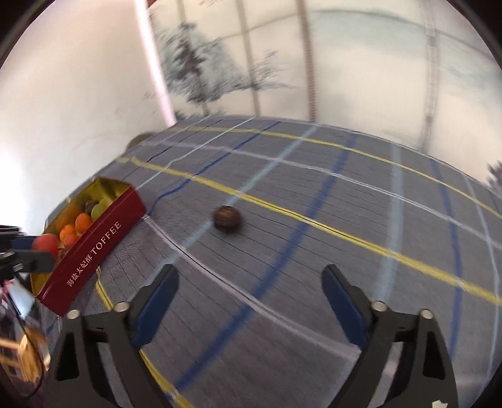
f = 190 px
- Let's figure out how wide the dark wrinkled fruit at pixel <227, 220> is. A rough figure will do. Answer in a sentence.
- In reality, the dark wrinkled fruit at pixel <227, 220> is 3cm wide.
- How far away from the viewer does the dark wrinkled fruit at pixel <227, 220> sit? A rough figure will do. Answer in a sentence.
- Seen from the camera, the dark wrinkled fruit at pixel <227, 220> lies at a depth of 21cm.
